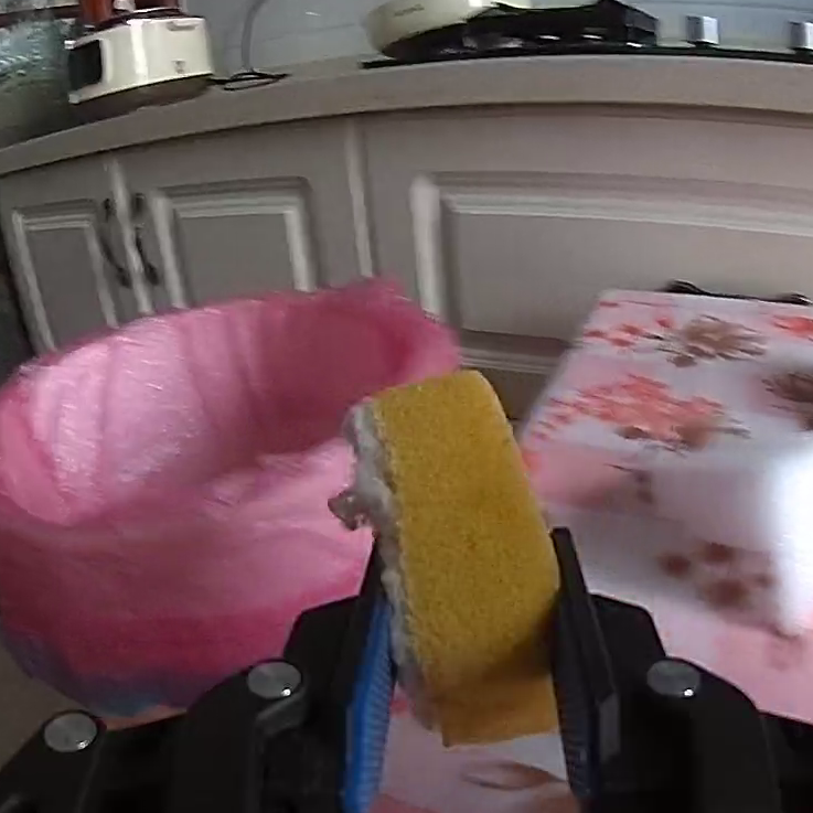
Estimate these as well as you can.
The yellow sponge is roughly 28 mm across.
In this image, the depth of the yellow sponge is roughly 108 mm.
